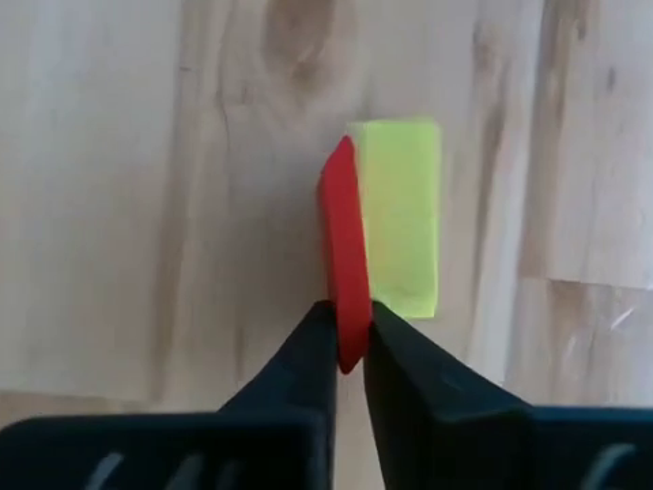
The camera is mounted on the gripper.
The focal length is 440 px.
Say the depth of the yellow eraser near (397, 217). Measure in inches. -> The camera is 4.2 in from the yellow eraser near (397, 217).
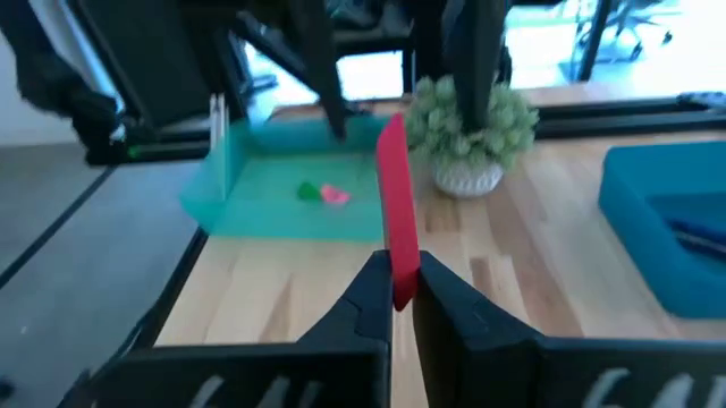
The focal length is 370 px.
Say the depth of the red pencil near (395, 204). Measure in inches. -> The camera is 3.8 in from the red pencil near (395, 204).
